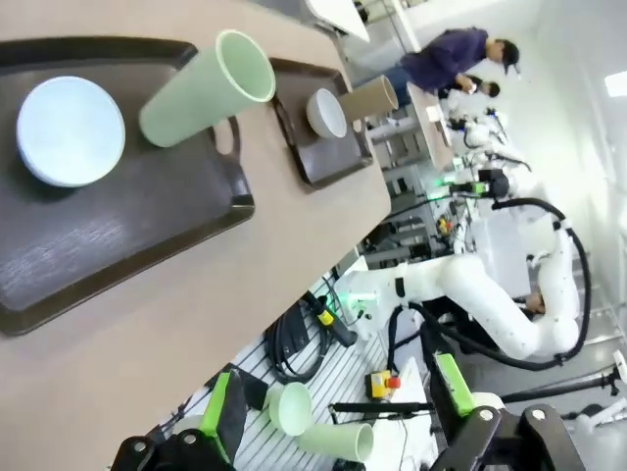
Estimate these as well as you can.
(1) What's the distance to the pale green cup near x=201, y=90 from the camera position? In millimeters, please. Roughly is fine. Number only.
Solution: 346
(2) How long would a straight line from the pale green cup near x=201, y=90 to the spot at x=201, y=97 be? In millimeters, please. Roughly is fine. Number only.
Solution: 9
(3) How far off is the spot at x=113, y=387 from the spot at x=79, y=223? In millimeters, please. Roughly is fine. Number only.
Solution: 181
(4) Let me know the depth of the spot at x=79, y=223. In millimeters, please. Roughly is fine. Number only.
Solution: 319
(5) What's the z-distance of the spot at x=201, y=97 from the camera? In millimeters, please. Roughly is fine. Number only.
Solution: 353
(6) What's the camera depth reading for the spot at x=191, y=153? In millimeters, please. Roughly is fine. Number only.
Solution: 493
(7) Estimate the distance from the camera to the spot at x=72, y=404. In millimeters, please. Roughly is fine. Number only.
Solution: 278
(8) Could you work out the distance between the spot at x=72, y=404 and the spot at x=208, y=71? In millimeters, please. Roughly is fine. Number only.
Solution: 369
